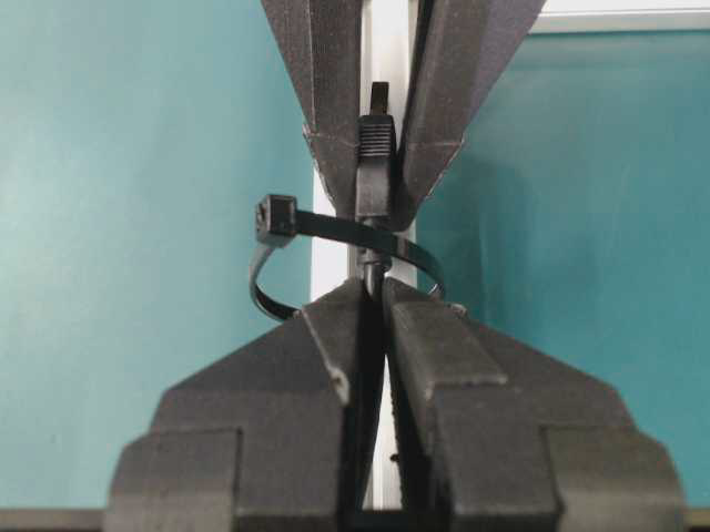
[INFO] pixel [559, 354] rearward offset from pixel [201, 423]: 13.7 centimetres.
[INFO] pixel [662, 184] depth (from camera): 22.6 centimetres.
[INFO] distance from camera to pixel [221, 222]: 23.1 centimetres.
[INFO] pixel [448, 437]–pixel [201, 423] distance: 2.5 centimetres.
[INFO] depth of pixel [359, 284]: 14.8 centimetres.
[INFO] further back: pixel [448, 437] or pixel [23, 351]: Pixel [23, 351].
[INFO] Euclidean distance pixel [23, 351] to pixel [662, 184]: 20.5 centimetres.
